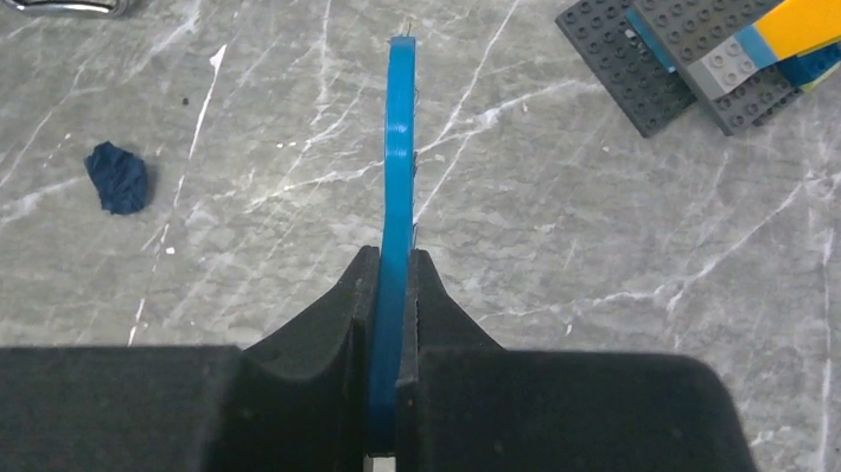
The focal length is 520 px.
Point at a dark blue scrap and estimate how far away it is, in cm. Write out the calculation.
Location: (115, 168)
Edges: (105, 143), (134, 212)
Size in pixels = √((134 − 105)² + (212 − 143)²) = 75 px
Physical size ≈ 5.8 cm
Distance = focal length × physical size ÷ size in pixels = 520 × 5.8 ÷ 75 = 40.2 cm
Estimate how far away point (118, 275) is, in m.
0.41
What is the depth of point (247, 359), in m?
0.04
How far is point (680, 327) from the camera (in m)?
0.42
